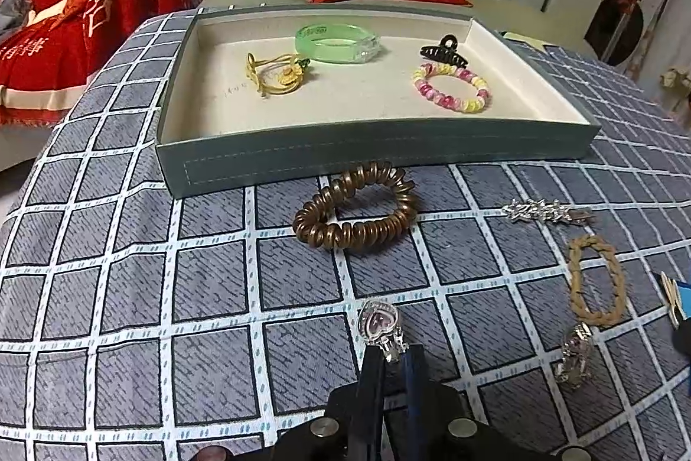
How far from the camera would you say the heart-shaped silver clip located at 381,325 is? Tell me briefly.
Maybe 0.141 m.
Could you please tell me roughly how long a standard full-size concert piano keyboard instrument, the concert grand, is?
About 2.7 metres
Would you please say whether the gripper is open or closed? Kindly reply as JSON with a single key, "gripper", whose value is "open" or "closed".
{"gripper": "closed"}
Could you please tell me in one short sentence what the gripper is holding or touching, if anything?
The gripper's tips are at a small silver ornament with a pink heart.
Find the true width of the heart-shaped silver clip located at 381,325. Tell me briefly.
I'd estimate 0.015 m.
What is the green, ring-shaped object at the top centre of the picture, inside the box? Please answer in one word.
Bangle
What is the maximum extent of the heart-shaped silver clip located at 381,325? Tell me briefly.
Looks like 0.025 m.
